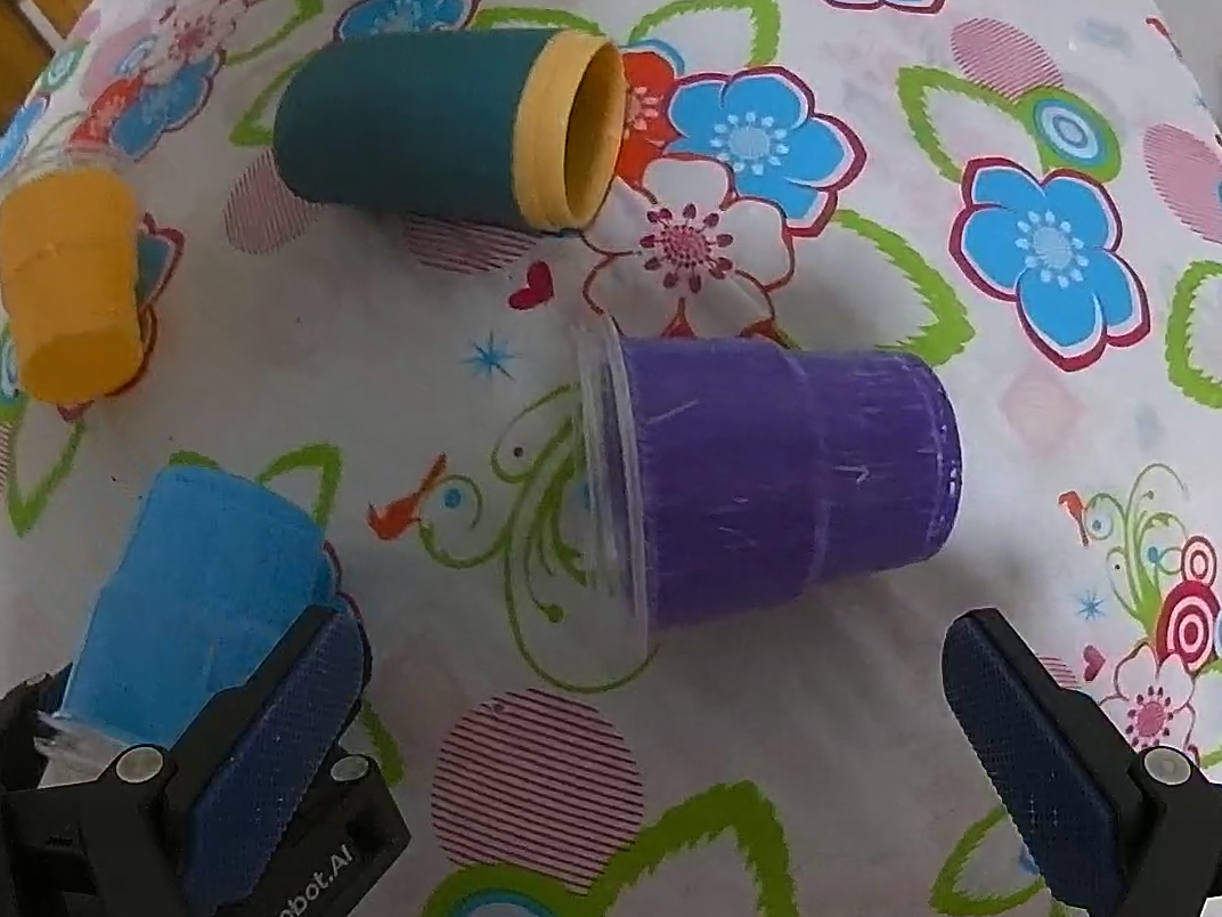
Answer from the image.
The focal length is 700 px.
Q: Sweeping upward from the bottom border of the picture, would the purple cup at (x=754, y=470) be reached before the orange cup at (x=63, y=233)?
A: yes
Q: To bring the orange cup at (x=63, y=233) toward the purple cup at (x=754, y=470), should the gripper drag it leftward in the image?
A: no
Q: In the camera view, does sliding the orange cup at (x=63, y=233) toward the purple cup at (x=754, y=470) mean moving it left or right?
A: right
